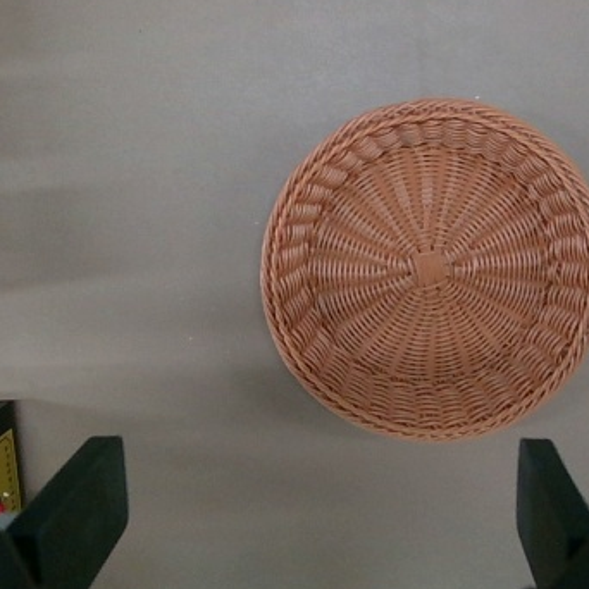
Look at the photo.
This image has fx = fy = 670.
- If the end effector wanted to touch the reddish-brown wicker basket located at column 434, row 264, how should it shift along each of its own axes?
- 67 mm right, then 47 mm down, then 435 mm forward
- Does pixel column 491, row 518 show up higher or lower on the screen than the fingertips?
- lower
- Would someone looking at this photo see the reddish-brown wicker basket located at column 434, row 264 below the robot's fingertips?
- no
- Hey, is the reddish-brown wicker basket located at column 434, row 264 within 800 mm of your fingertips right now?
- yes
